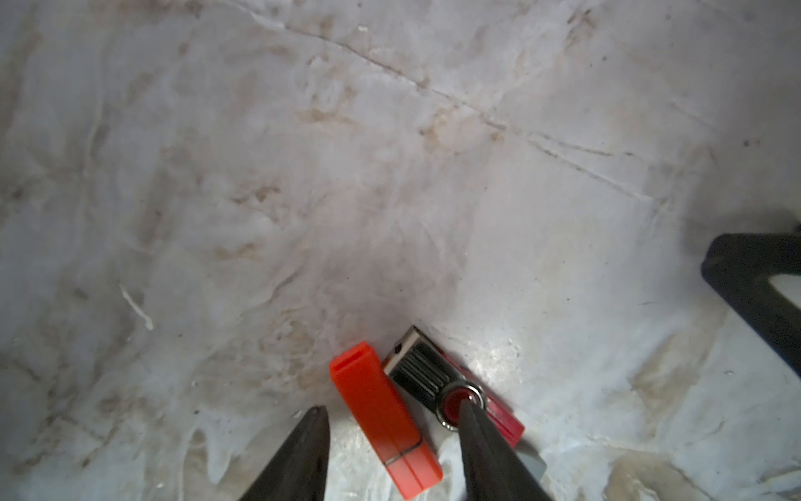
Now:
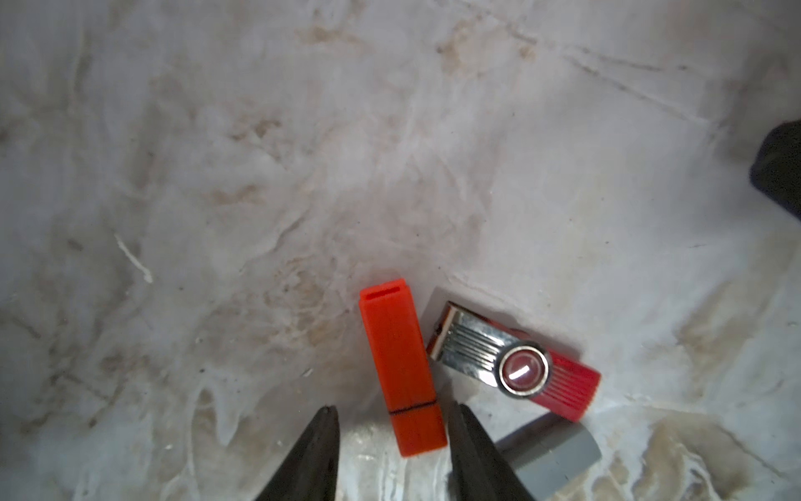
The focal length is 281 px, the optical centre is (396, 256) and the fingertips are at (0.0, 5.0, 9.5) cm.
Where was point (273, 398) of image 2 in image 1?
[264, 438]
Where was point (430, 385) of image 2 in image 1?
[413, 427]
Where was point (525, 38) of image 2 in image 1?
[495, 125]
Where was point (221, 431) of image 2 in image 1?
[212, 470]
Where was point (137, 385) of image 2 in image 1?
[132, 425]
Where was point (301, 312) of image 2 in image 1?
[292, 359]
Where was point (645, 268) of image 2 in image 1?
[601, 323]
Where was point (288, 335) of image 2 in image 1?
[280, 380]
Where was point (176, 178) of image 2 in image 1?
[181, 235]
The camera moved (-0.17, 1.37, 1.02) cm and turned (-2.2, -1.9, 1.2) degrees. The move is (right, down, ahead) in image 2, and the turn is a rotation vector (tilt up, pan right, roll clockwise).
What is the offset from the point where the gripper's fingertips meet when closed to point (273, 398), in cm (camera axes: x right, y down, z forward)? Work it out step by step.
In image 1: (264, 438)
Lens distortion: small, but non-square pixels can throw off triangulation
Depth by eye ≈ 9.7 cm
Right of the camera ≈ -4.2 cm
Down from the camera ≈ 4.6 cm
Offset = (right, down, depth) − fingertips = (-4.2, 4.6, 9.7) − (0.0, 5.0, 9.5) = (-4.2, -0.4, 0.2) cm
Between the fingers? maybe
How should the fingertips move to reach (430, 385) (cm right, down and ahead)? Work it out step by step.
In image 1: (413, 427)
Lens distortion: small, but non-square pixels can throw off triangulation
Depth by eye ≈ 8.8 cm
Right of the camera ≈ 1.1 cm
Down from the camera ≈ 3.7 cm
Offset = (right, down, depth) − fingertips = (1.1, 3.7, 8.8) − (0.0, 5.0, 9.5) = (1.1, -1.3, -0.7) cm
Between the fingers? maybe
